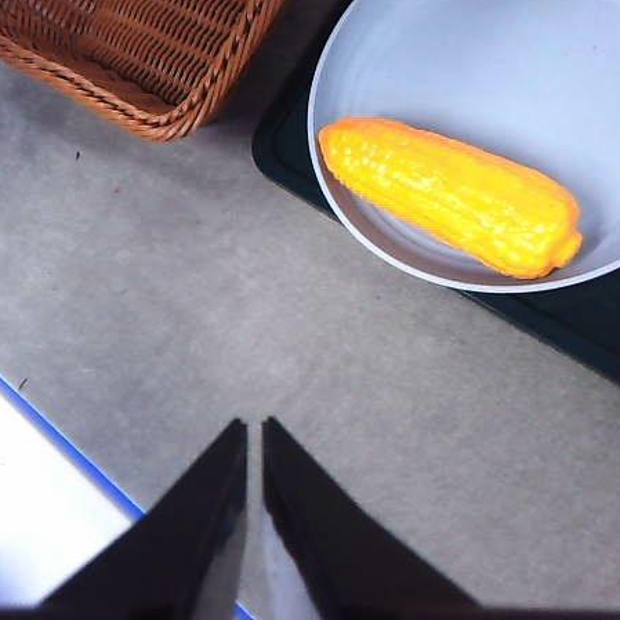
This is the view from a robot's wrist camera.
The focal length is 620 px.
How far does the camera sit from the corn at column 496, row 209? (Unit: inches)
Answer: About 11.0 inches.
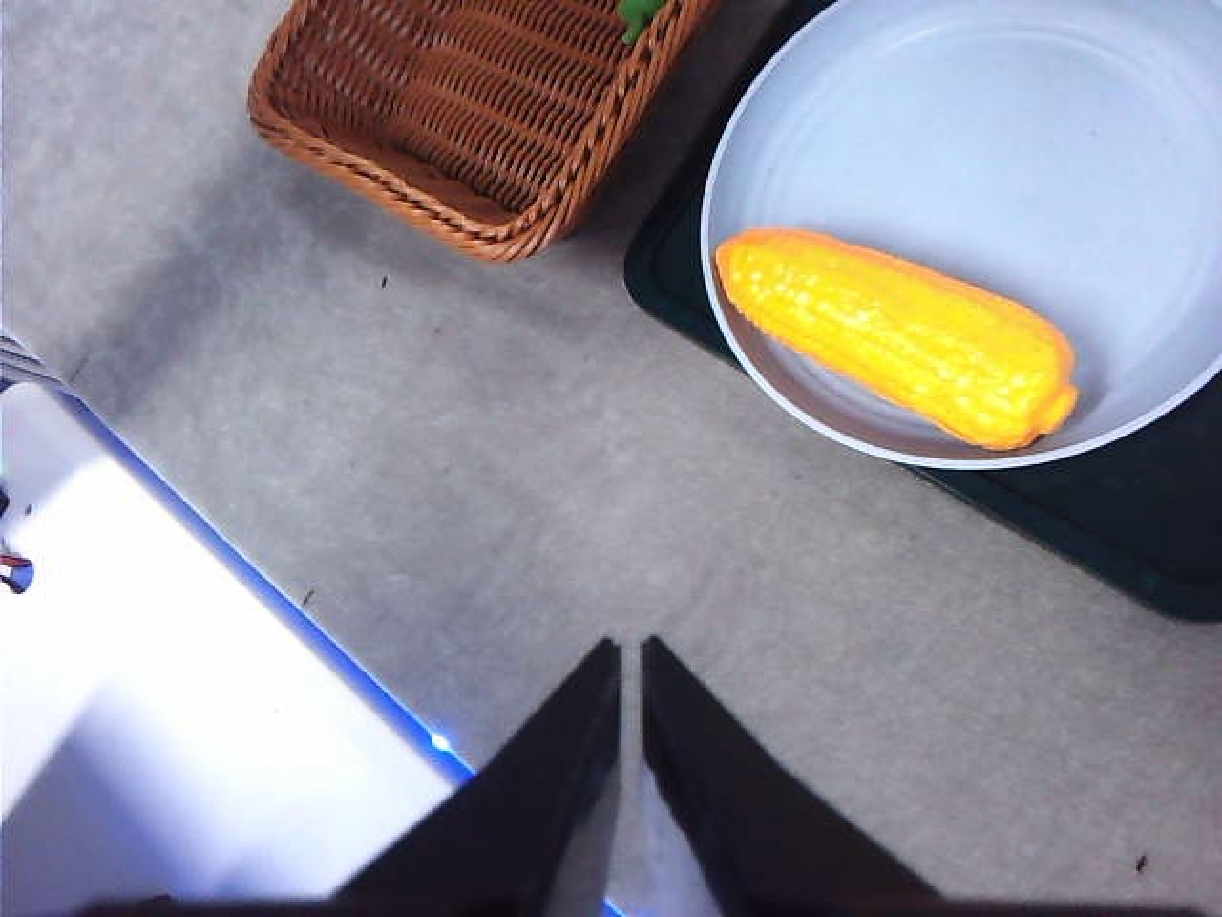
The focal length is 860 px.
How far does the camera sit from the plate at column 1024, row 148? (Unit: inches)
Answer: About 12.9 inches.
